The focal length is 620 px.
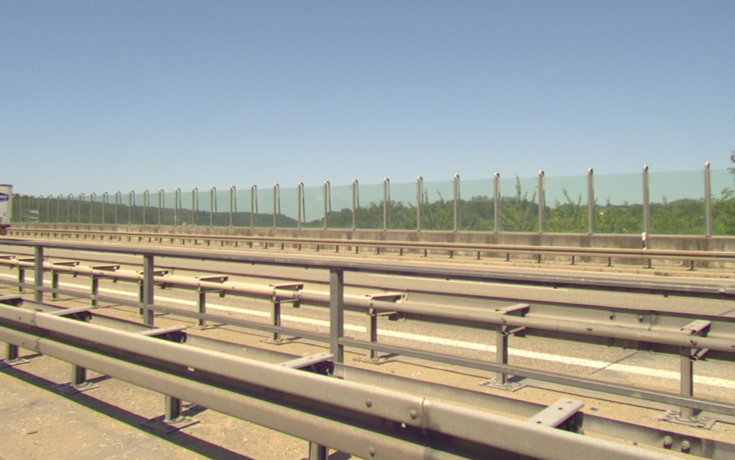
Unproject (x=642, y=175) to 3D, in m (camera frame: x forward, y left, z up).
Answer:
(22.67, -10.03, 1.92)

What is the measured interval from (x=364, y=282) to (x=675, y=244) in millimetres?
12444

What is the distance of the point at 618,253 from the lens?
21855 millimetres

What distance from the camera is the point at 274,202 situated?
3511cm

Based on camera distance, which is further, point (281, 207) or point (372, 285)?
point (281, 207)

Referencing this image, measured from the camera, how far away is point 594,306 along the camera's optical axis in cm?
1135

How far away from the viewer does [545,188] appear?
25.3m

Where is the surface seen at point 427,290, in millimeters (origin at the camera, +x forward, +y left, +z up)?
(13644, -1314, -1282)

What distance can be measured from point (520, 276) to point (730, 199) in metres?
7.89

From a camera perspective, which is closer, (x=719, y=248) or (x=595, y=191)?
(x=719, y=248)

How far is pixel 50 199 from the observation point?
54.6 meters

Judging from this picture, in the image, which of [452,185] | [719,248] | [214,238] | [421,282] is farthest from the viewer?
[214,238]

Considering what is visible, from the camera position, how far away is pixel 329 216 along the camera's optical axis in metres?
32.9

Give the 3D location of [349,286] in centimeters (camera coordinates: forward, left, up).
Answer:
(1458, 42, -128)

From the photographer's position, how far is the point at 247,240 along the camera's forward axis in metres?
34.6

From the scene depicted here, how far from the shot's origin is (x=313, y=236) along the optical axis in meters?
33.1

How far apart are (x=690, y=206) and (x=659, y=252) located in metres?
2.16

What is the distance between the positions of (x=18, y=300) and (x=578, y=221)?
92.8 ft

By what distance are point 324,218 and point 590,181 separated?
45.9ft

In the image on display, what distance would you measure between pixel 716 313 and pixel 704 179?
1270 centimetres

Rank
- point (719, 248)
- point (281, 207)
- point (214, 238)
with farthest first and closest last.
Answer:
point (214, 238) > point (281, 207) > point (719, 248)

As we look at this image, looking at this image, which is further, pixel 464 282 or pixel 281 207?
pixel 281 207

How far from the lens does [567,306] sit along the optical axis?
36.7ft
